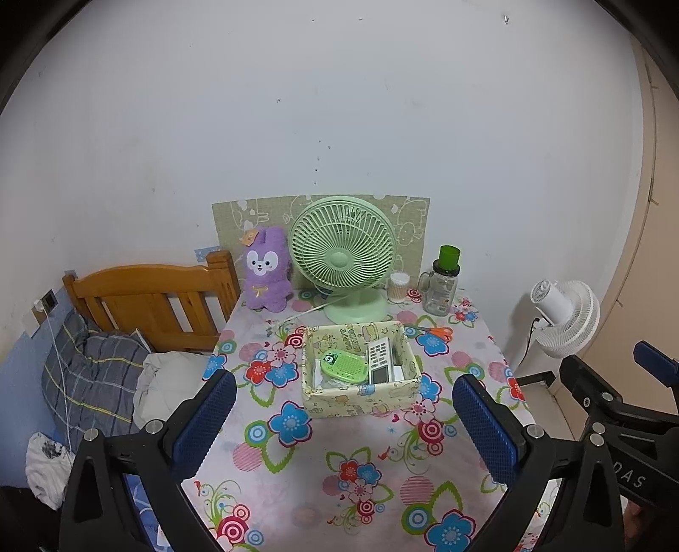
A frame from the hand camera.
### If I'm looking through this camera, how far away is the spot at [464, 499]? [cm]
I'd say 30.0 centimeters.

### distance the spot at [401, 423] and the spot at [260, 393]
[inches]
11.4 inches

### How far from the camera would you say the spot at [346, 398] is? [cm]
Its depth is about 40.4 centimeters.

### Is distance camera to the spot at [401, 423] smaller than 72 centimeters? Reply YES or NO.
YES

